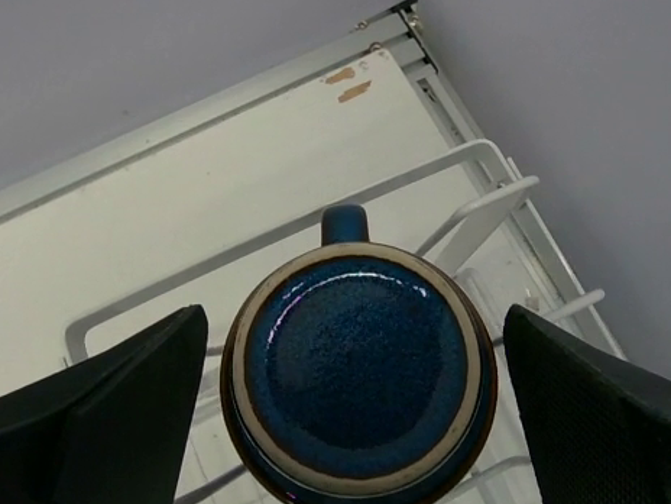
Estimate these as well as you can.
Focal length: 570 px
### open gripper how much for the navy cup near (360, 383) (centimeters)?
6 cm

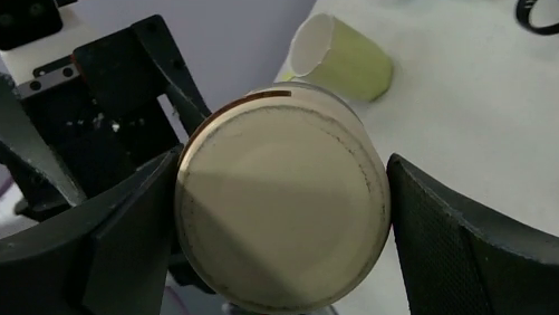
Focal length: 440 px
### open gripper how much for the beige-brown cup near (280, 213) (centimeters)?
6 cm

